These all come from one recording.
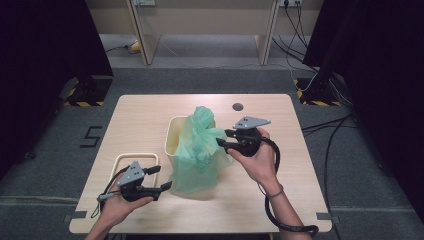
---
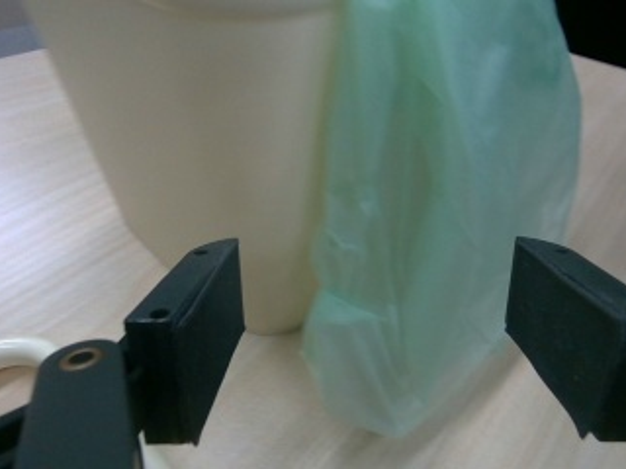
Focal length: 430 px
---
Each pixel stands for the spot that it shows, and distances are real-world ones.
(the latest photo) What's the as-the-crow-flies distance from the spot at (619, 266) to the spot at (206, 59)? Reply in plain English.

The straight-line distance between the spot at (619, 266) and the spot at (206, 59) is 24.6 cm.

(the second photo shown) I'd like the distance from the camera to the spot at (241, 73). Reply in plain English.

Along the camera's viewing axis, the spot at (241, 73) is 10.8 cm out.

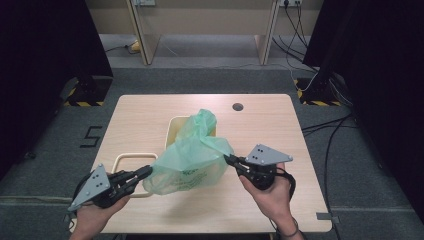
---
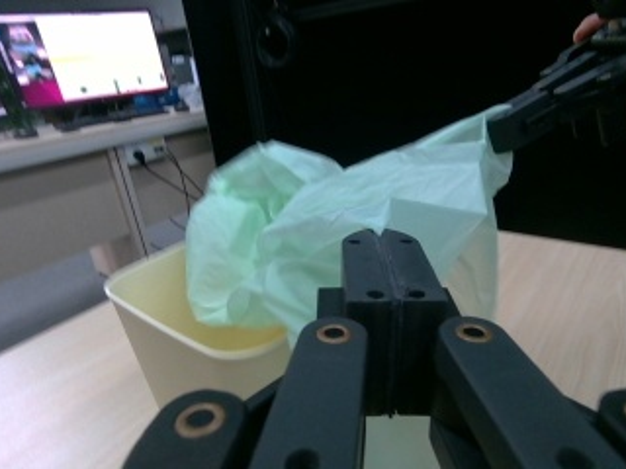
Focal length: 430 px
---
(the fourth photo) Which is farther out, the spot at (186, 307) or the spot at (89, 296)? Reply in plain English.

Of the pair the spot at (186, 307) and the spot at (89, 296), the one farther out is the spot at (89, 296).

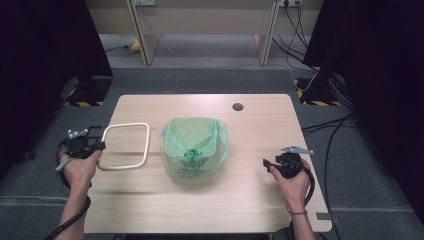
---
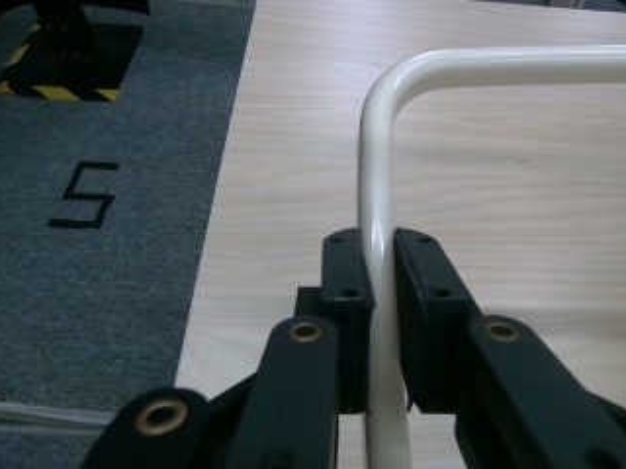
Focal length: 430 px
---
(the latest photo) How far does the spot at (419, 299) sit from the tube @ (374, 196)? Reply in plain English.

The Euclidean distance from the tube @ (374, 196) to the spot at (419, 299) measures 3.5 cm.

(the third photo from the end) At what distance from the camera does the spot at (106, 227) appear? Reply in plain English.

The spot at (106, 227) has a depth from the camera of 172.8 cm.

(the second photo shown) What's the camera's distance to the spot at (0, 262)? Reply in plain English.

The distance between the camera and the spot at (0, 262) comes out to 22.8 cm.

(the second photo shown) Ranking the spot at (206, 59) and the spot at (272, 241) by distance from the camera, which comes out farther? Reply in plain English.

Seen from the camera, of the spot at (206, 59) and the spot at (272, 241) the further one is the spot at (272, 241).

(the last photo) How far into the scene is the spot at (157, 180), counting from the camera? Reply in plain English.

The spot at (157, 180) is at a depth of 107.9 cm.

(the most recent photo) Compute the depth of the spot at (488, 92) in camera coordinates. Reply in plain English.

From the lens, the spot at (488, 92) is about 32.2 cm away.

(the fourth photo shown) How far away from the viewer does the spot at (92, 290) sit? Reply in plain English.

The spot at (92, 290) lies at roughly 207.4 cm from the camera.

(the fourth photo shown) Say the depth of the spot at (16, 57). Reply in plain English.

In camera coordinates, the spot at (16, 57) has a depth of 168.3 cm.

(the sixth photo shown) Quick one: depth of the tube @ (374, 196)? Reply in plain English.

The tube @ (374, 196) sits 10.4 cm from the camera.

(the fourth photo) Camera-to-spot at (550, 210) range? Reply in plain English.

The camera sees the spot at (550, 210) at a depth of 115.4 cm.

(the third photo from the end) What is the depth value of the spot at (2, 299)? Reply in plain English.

In camera coordinates, the spot at (2, 299) has a depth of 208.0 cm.

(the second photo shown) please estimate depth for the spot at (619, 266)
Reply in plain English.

The estimated depth of the spot at (619, 266) from the camera is 23.1 cm.

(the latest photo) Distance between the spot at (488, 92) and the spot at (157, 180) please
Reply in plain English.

As the crow flies, the spot at (488, 92) to the spot at (157, 180) is 91.9 cm.

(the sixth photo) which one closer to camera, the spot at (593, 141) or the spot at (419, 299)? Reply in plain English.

Out of the spot at (593, 141) and the spot at (419, 299), closest to the camera is the spot at (419, 299).

